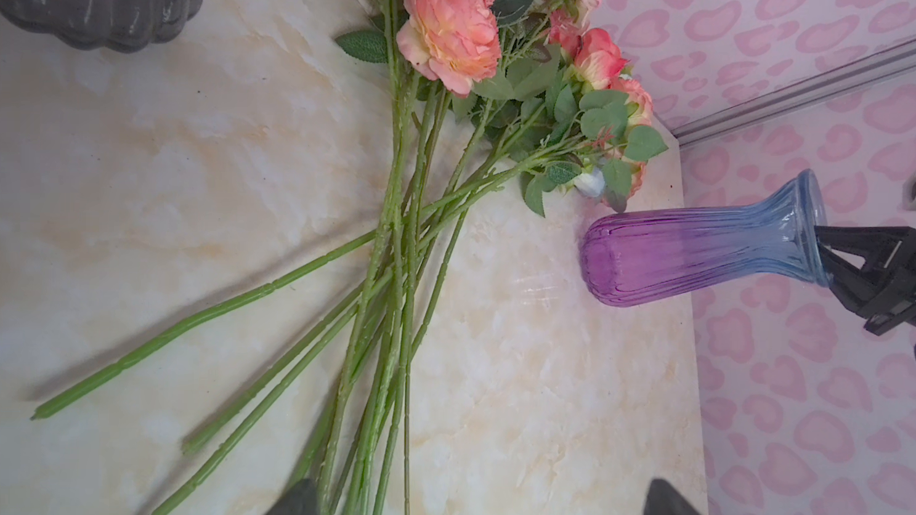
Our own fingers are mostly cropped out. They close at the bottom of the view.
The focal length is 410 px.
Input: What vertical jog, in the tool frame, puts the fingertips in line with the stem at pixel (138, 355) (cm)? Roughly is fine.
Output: 3cm down
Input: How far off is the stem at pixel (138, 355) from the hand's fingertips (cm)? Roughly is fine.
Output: 19cm
